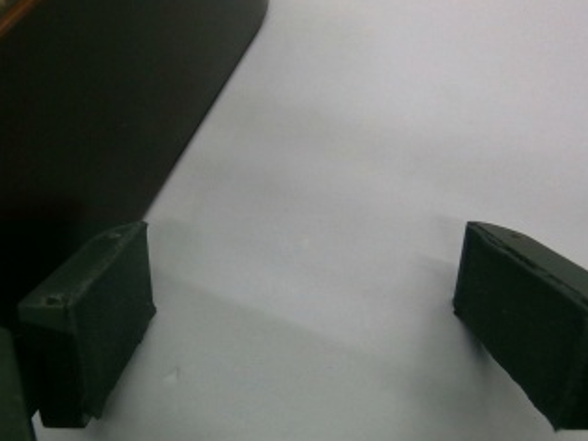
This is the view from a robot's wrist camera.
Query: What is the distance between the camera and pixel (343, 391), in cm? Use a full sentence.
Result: Looking through the camera, pixel (343, 391) is about 12 cm away.
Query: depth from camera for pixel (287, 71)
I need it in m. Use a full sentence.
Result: Pixel (287, 71) appears at a camera distance of 0.18 m.
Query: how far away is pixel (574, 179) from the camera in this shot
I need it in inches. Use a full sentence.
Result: Measured from the camera, pixel (574, 179) is 6 in away.
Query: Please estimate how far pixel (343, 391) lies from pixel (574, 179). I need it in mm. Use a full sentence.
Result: The vector from pixel (343, 391) to pixel (574, 179) has a length of 115 mm.
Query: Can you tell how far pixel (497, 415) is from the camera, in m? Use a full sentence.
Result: Seen from the camera, pixel (497, 415) lies at a depth of 0.12 m.
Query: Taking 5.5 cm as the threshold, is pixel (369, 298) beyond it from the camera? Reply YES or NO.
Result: YES.
